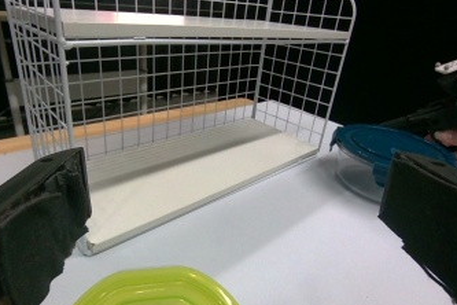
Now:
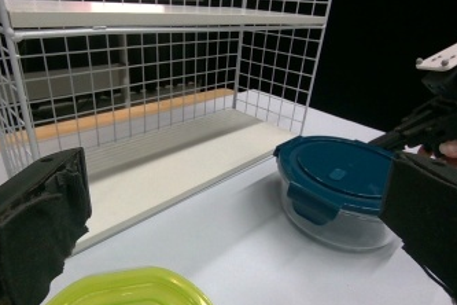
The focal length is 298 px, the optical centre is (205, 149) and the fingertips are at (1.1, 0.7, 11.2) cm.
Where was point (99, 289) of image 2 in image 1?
[130, 284]
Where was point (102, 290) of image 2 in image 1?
[132, 285]
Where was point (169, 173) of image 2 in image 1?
[190, 179]
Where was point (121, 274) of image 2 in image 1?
[150, 271]
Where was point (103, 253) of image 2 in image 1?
[127, 252]
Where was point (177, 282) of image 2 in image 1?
[202, 280]
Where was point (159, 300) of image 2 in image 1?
[186, 297]
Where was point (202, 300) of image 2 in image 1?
[227, 298]
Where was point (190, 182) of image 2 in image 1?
[211, 187]
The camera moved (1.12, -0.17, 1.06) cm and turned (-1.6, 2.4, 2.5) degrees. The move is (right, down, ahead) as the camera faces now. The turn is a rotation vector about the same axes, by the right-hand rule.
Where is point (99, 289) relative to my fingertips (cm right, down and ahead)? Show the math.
Same point in image 1: (130, 284)
Lens distortion: small
Corrected for the turn = (130, 284) rotated by (1.6, -2.4, -2.5) degrees = (123, 279)
Parallax in x = 123 - 99 = 24 px
Pixels from centre = 123 - 205 = -82 px
Depth = (focal length · move right - pixels from centre · move ahead) / parallax = (298 · 1.12 - (-82) · 1.06) / 24 = (333.76 - (-86.92)) / 24 = 420.68 / 24 = 17.5 cm
Right of the camera = (x - centre x) · depth / focal length = (99 - 205) · 17.5 / 298 = -6.2 cm
Down from the camera = (y - centre y) · depth / focal length = (289 - 149) · 17.5 / 298 = 8.2 cm
Offset = (right, down, depth) - fingertips = (-6.2, 8.2, 17.5) - (1.1, 0.7, 11.2) = (-7.3, 7.5, 6.3) cm
Between the fingers? no
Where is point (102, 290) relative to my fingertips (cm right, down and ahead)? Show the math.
Same point in image 1: (132, 285)
Lens distortion: small
Corrected for the turn = (132, 285) rotated by (1.6, -2.4, -2.5) degrees = (125, 280)
Parallax in x = 125 - 102 = 23 px
Pixels from centre = 125 - 205 = -80 px
Depth = (focal length · move right - pixels from centre · move ahead) / parallax = (298 · 1.12 - (-80) · 1.06) / 23 = (333.76 - (-84.8)) / 23 = 418.56 / 23 = 18.2 cm
Right of the camera = (x - centre x) · depth / focal length = (102 - 205) · 18.2 / 298 = -6.3 cm
Down from the camera = (y - centre y) · depth / focal length = (290 - 149) · 18.2 / 298 = 8.6 cm
Offset = (right, down, depth) - fingertips = (-6.3, 8.6, 18.2) - (1.1, 0.7, 11.2) = (-7.4, 7.9, 7.0) cm
Between the fingers? no
